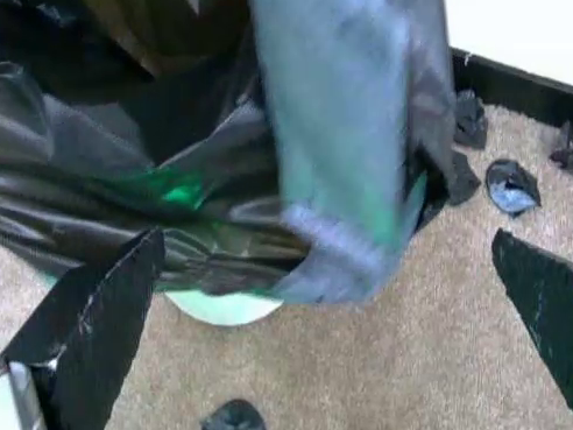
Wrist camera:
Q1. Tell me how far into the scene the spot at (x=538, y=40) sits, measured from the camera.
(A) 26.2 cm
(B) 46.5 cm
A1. B

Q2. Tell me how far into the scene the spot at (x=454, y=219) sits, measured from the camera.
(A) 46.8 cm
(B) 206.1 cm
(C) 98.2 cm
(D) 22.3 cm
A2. A

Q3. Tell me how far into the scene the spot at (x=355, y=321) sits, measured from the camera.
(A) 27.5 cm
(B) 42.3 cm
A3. B

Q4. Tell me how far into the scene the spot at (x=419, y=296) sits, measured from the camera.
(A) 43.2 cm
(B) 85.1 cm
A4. A

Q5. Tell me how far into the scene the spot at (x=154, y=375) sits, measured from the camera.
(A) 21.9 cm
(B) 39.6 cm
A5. B

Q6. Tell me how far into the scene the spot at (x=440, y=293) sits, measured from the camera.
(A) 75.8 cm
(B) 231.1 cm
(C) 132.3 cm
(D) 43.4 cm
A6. D

